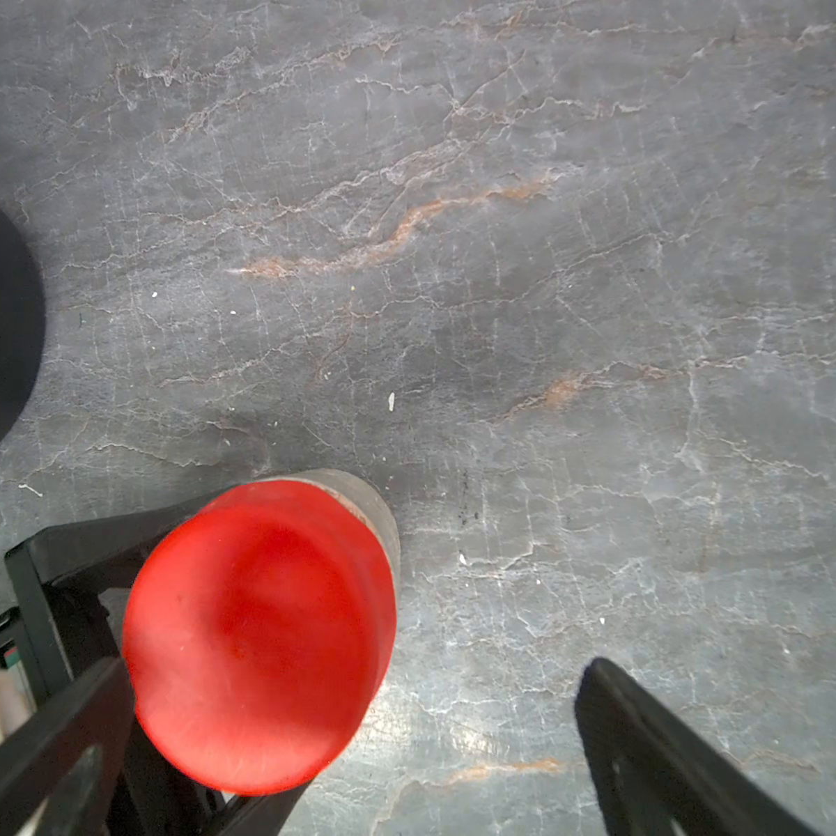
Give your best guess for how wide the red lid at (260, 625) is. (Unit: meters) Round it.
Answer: It measures about 0.06 m.
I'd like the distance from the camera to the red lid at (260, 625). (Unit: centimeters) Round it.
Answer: Close to 11 cm.
